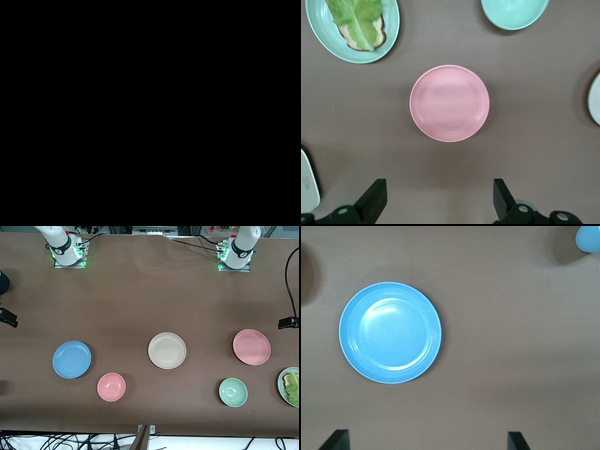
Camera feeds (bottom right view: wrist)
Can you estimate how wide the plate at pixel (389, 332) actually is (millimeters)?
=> 201
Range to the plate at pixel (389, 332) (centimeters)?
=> 54.0
